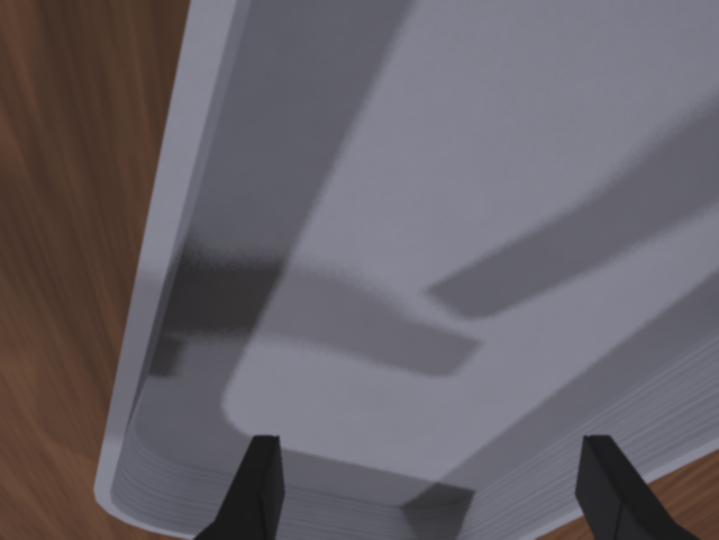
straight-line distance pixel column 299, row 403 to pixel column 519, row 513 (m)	0.082
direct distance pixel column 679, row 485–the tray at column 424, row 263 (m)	0.157
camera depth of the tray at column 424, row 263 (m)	0.114
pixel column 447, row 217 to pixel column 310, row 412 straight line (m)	0.083
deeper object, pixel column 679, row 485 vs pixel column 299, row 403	pixel column 679, row 485
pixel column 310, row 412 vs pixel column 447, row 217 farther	pixel column 310, row 412
